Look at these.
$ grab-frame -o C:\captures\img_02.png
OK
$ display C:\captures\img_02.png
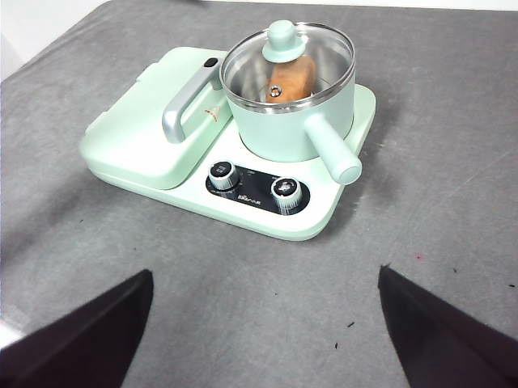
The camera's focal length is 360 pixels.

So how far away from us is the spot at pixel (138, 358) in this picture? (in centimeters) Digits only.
39.0
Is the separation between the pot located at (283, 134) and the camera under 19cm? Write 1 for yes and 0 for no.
0
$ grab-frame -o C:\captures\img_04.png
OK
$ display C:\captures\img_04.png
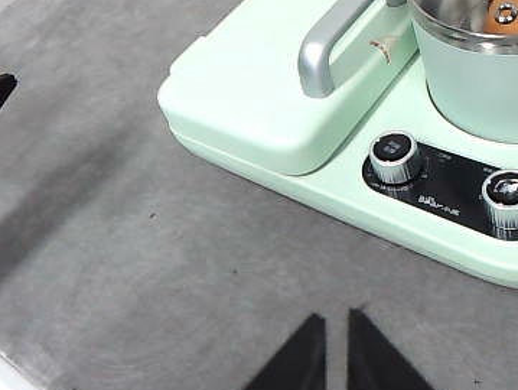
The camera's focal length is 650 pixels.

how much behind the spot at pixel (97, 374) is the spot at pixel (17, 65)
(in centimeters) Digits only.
32.0
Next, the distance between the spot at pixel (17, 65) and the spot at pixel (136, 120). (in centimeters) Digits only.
23.0
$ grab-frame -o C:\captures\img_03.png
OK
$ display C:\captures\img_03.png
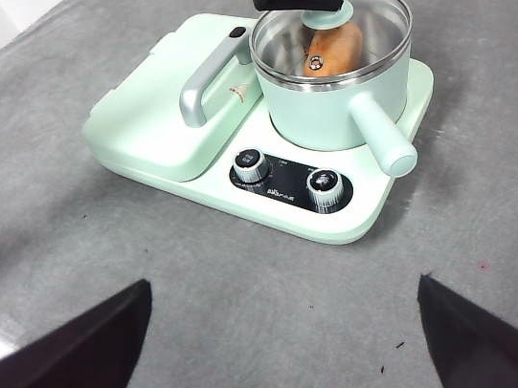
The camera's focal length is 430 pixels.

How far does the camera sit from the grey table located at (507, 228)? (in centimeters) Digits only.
40.3
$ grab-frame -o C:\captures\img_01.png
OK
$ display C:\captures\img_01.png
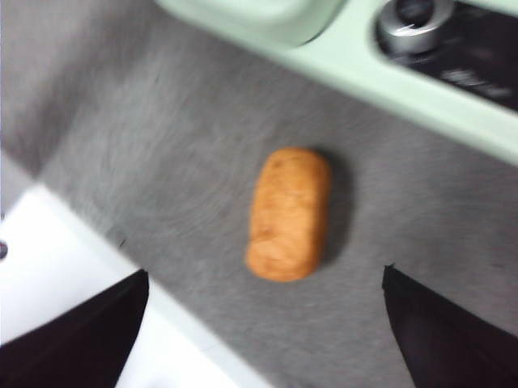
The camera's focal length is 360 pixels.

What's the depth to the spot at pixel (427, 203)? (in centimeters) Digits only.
24.4
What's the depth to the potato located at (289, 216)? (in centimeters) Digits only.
22.8
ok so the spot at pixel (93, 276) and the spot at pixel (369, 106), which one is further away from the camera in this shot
spot at pixel (93, 276)
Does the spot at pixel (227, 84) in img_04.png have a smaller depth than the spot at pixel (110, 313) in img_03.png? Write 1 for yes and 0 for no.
0
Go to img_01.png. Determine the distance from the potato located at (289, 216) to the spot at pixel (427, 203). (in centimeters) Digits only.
9.5
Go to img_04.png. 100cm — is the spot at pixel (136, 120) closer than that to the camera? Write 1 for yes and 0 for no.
1
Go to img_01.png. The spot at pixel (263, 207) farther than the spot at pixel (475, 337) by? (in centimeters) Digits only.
15.8
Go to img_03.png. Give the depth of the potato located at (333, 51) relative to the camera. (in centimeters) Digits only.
40.7
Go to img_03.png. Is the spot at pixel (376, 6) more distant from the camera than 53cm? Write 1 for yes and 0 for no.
0
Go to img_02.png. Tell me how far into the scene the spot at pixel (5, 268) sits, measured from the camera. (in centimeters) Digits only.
49.7
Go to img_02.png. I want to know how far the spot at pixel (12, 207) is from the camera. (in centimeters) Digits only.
56.7
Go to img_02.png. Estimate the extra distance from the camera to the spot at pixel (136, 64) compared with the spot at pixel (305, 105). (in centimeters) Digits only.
38.4
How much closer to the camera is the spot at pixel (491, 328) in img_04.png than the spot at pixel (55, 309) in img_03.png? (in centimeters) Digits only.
6.9
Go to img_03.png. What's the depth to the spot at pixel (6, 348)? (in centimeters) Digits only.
46.1
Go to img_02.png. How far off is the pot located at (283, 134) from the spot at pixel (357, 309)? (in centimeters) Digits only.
20.4
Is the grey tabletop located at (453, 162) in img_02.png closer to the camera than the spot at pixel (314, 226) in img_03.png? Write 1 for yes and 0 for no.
0
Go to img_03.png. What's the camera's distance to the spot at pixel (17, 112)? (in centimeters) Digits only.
72.5
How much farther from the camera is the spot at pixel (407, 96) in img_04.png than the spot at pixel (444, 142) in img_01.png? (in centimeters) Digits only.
23.6
